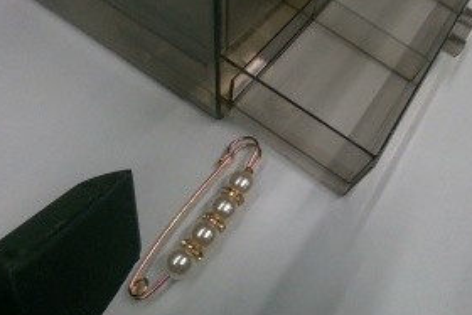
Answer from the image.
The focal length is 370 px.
Give the true size of the pin along its longest axis. Report lengths in m. Leave out the unit.
0.075
